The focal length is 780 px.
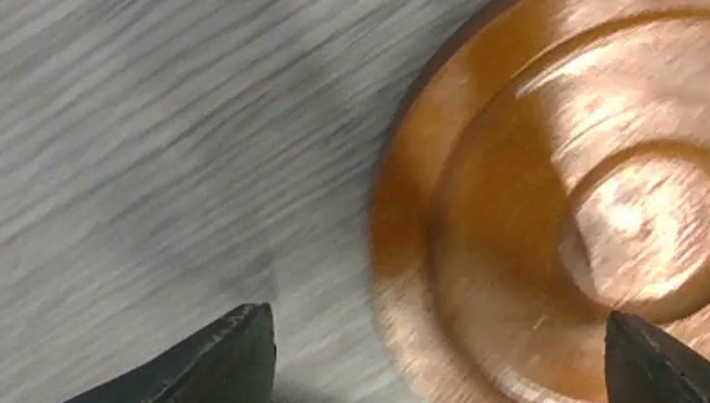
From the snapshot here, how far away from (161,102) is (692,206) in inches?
4.00

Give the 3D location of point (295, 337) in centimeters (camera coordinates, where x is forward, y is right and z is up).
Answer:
(16.3, -1.2, -2.8)

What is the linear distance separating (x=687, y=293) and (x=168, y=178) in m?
0.104

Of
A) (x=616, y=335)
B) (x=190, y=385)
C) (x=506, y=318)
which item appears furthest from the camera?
(x=506, y=318)

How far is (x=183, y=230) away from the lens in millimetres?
154

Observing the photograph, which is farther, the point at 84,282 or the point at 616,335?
the point at 84,282

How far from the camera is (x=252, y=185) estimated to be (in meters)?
0.150

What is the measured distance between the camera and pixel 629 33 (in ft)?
0.435

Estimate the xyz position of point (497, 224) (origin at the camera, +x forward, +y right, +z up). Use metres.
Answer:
(0.147, 0.027, -0.004)

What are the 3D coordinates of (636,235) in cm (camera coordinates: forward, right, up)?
(14.9, 5.6, -0.7)

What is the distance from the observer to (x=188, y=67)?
0.465 ft

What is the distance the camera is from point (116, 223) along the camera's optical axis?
153 millimetres

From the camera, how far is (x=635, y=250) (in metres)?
0.150

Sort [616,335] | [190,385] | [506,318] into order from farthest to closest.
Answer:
[506,318] → [616,335] → [190,385]

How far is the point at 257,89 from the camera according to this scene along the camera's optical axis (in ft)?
0.470

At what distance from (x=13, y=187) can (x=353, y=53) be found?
0.219 feet

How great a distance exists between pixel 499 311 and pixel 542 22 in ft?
0.185

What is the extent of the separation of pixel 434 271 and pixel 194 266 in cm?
4.7

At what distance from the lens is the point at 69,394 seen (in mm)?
168

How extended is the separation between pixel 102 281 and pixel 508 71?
0.287 feet

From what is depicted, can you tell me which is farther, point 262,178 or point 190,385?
point 262,178

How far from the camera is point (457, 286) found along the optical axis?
0.150m
